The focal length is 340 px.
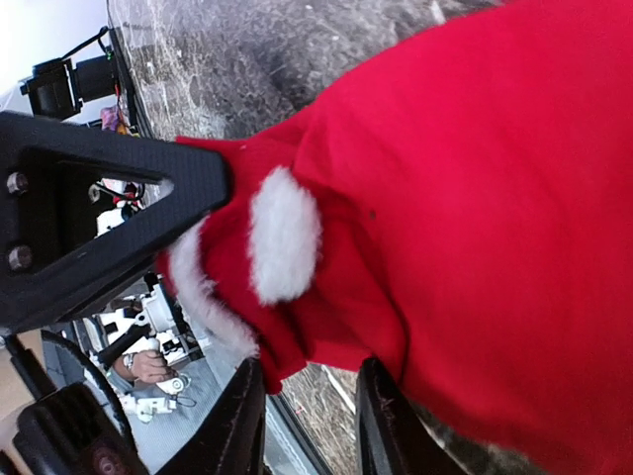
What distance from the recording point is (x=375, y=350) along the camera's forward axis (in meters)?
0.073

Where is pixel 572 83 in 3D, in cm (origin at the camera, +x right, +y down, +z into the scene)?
(3.1, -1.8, 2.9)

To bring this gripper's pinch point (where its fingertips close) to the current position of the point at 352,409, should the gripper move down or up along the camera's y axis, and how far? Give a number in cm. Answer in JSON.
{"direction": "down", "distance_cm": 3.7}

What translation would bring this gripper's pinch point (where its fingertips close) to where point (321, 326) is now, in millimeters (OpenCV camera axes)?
(3, -8, 4)

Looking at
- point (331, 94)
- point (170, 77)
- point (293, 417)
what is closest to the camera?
point (331, 94)

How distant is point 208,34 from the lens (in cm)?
11.3

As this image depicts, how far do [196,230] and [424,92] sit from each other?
0.064m

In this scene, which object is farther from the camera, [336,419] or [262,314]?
[336,419]

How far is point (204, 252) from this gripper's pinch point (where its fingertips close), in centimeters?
3.8

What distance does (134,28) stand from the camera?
0.245 m

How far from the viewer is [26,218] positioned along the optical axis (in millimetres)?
73

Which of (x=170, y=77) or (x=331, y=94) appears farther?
(x=170, y=77)

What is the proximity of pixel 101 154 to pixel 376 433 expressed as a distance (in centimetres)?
9.3

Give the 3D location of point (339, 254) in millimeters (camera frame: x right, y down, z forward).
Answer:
(7, 3, 72)

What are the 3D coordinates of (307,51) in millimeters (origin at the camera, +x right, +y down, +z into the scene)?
(0, -43, 70)

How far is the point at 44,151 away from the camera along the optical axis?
0.073m

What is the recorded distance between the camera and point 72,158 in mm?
78

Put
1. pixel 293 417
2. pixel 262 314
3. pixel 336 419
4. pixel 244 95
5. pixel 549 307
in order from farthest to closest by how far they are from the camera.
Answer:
pixel 293 417 > pixel 336 419 > pixel 244 95 > pixel 262 314 > pixel 549 307

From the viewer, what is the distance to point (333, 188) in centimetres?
6.8

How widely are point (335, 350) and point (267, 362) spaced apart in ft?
0.060

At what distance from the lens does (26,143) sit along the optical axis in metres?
0.070

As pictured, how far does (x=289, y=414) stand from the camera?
0.217 meters

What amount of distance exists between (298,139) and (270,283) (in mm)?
34

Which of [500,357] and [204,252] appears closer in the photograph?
[500,357]

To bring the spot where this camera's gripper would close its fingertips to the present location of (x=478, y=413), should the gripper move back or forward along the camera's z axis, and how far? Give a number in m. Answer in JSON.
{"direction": "back", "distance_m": 0.025}
